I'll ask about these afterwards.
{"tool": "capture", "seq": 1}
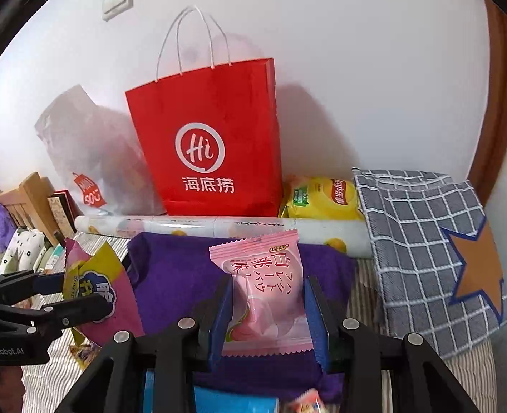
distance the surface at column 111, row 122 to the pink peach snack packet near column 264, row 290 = 44.0 centimeters
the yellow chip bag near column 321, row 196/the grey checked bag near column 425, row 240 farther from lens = the yellow chip bag
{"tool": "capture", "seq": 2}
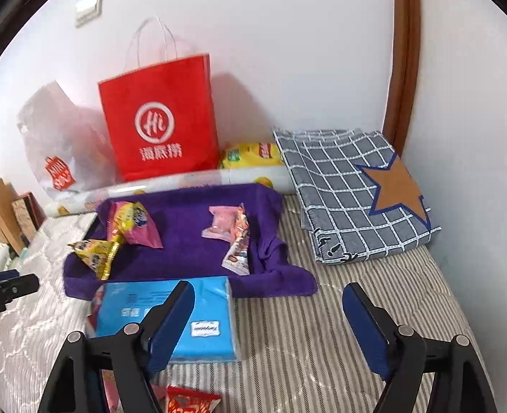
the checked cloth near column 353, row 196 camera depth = 36.2 centimeters
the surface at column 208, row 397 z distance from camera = 15.2 centimeters
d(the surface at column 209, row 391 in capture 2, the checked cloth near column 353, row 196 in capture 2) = 36.5 centimeters
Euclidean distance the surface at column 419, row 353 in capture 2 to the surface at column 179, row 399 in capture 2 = 19.8 centimeters
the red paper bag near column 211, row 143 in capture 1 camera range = 30.8 centimeters
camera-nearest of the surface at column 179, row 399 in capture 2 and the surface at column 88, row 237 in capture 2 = the surface at column 179, row 399 in capture 2
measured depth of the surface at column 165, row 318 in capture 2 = 7.4 centimeters
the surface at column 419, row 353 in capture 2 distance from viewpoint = 4.6 centimeters
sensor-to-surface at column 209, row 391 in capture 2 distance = 16.5 centimeters
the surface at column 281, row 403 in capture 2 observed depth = 15.4 centimeters
